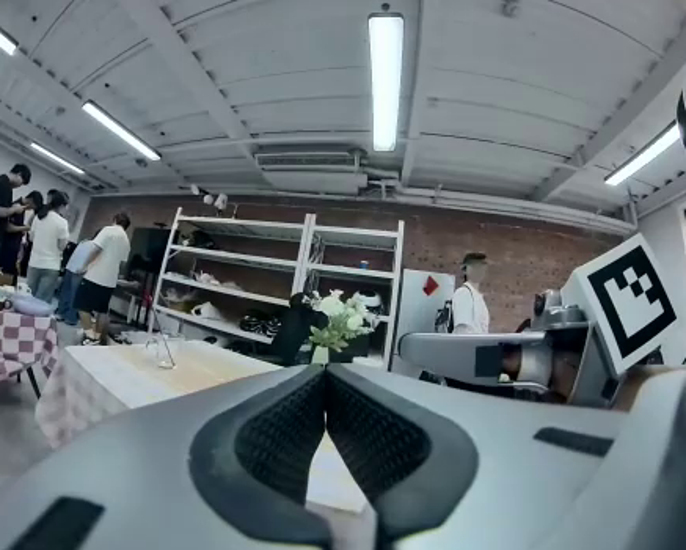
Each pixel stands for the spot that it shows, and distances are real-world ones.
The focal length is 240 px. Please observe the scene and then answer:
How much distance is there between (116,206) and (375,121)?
18.774 feet

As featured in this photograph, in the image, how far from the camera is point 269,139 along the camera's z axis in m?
2.269

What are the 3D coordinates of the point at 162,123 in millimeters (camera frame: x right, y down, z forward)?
(-2308, -1920, 2175)

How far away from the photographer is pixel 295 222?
10.570 ft

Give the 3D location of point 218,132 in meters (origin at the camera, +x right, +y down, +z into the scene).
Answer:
(-1.547, -1.777, 2.423)

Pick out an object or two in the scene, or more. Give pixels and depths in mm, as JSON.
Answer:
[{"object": "bench", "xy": [135, 376], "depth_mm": 454}, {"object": "shelves", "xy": [275, 274], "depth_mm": 3134}, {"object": "star stick", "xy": [164, 349], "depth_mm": 578}]

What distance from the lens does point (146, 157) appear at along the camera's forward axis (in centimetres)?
293.5

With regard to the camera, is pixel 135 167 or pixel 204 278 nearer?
pixel 204 278

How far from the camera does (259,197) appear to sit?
132.53 inches

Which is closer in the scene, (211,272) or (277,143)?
(277,143)

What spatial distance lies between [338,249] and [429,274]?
48.67 inches

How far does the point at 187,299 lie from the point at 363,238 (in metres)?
2.346

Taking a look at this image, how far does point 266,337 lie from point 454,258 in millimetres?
2422

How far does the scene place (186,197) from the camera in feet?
11.728

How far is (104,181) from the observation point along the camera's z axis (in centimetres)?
350.1

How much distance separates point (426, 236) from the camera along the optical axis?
9.800ft

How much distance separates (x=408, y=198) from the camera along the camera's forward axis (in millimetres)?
2851

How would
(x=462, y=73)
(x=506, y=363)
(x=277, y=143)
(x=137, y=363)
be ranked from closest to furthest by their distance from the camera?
(x=506, y=363)
(x=137, y=363)
(x=462, y=73)
(x=277, y=143)
